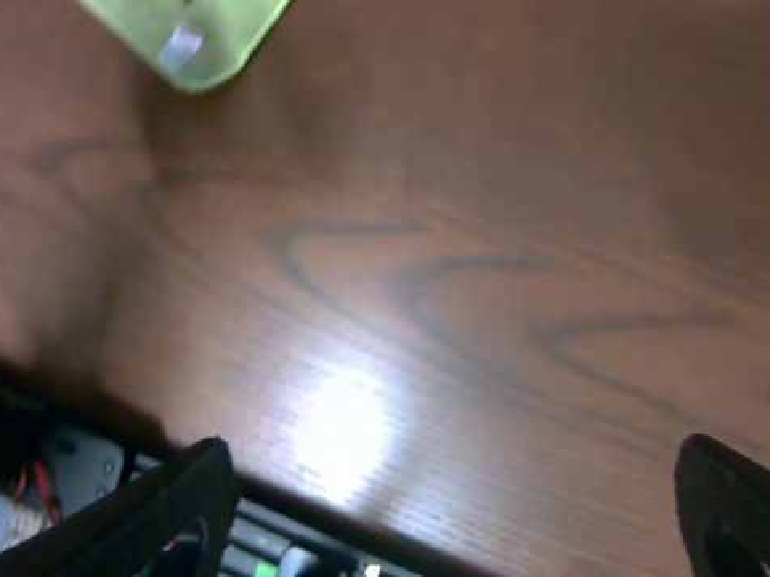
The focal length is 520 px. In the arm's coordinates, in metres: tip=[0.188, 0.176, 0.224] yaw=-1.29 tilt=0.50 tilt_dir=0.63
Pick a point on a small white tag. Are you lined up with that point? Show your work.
Small white tag: pixel (183, 45)
Going straight down, the gripper lands at: (519, 356)
Gap right in the image ≈ -0.240 m
Gap up in the image ≈ 0.219 m
Image right, in the arm's axes = (cos(yaw), sin(yaw)) = (cos(-1.29), sin(-1.29)) = (0.277, -0.961)
Image up, in the arm's axes = (-sin(yaw), cos(yaw)) = (0.961, 0.277)
Move = gap right × image right + gap up × image up = -0.240 × (0.277, -0.961) + 0.219 × (0.961, 0.277) = (0.144, 0.291) m
Target = tip + move = (0.188, 0.176) + (0.144, 0.291) = (0.332, 0.467) m
Distance to move = √(0.144² + 0.291²) = 0.325 m
Lined up (within 0.02 m)? 0.325 ≥ 0.02, so no
